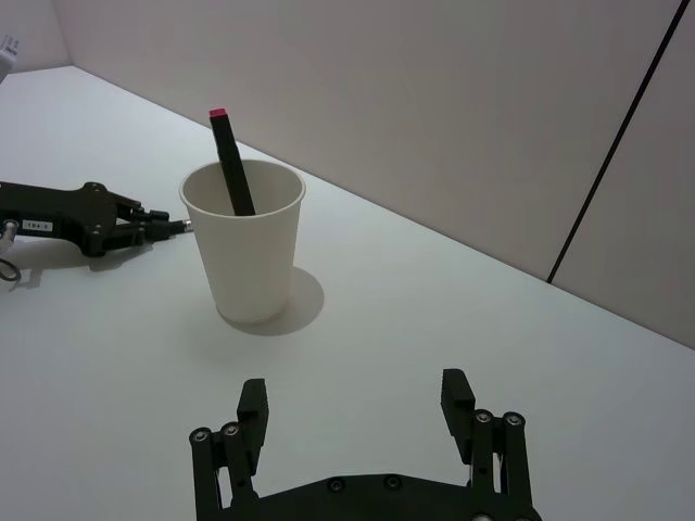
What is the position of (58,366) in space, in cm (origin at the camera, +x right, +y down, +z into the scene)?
(-21.9, 8.1, 32.5)

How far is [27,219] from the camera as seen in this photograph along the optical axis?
36.8 centimetres

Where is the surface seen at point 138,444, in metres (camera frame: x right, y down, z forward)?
(-0.136, 0.122, 0.281)

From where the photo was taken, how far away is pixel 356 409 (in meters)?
0.313

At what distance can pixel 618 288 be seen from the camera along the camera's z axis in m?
0.397

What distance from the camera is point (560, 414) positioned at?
326mm

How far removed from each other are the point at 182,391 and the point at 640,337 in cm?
39.6

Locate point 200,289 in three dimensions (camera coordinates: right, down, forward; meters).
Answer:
(-0.134, 0.026, 0.399)

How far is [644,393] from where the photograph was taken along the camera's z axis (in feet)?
1.126

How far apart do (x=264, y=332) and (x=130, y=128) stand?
0.490m

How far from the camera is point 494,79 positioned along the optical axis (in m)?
0.377

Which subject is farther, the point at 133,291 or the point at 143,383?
the point at 133,291

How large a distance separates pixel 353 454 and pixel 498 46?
1.134ft

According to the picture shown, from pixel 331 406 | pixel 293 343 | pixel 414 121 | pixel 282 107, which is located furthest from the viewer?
pixel 282 107

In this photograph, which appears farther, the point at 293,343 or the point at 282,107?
the point at 282,107

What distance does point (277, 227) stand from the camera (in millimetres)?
300

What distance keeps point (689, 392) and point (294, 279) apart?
1.145 feet

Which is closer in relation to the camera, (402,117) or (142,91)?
(402,117)

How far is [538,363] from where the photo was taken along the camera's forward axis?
363 mm

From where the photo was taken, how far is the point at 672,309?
37.6 cm

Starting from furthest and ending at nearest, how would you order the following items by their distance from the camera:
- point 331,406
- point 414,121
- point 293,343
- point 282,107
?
point 282,107 → point 414,121 → point 293,343 → point 331,406

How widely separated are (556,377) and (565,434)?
52 millimetres

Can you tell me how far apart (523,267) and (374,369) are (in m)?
0.214
